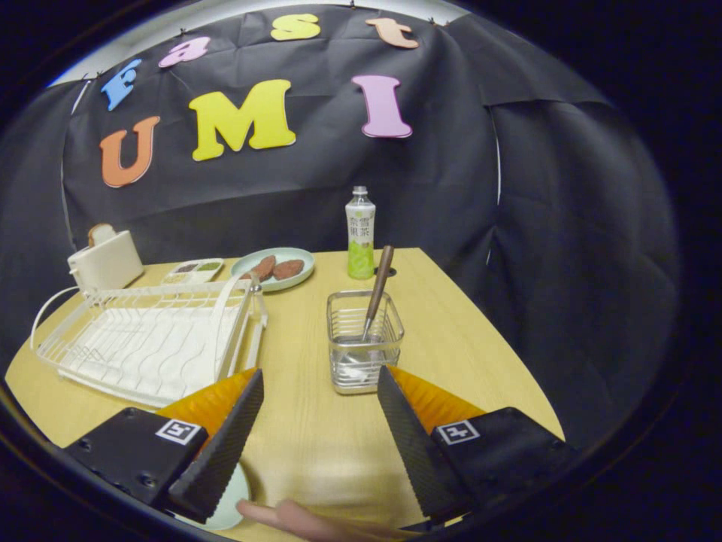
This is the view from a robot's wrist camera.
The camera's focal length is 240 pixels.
Measured point to point, the spot at pixel (463, 252) and the tabletop near (303, 436) are 0.850 m apart.
Checking the tabletop near (303, 436) against the spot at pixel (277, 274), the farther from the camera turns out to be the spot at pixel (277, 274).
The depth of the spot at pixel (215, 245) is 0.692 m.
Comparing how far the spot at pixel (240, 163) and the spot at pixel (338, 348) are from the camera, the nearer is the spot at pixel (338, 348).
Ranking the spot at pixel (463, 252) and the spot at pixel (371, 395) by depth, the farther comes out as the spot at pixel (463, 252).
As the crow flies, the spot at pixel (429, 298) to the spot at pixel (371, 395) is 0.255 m.
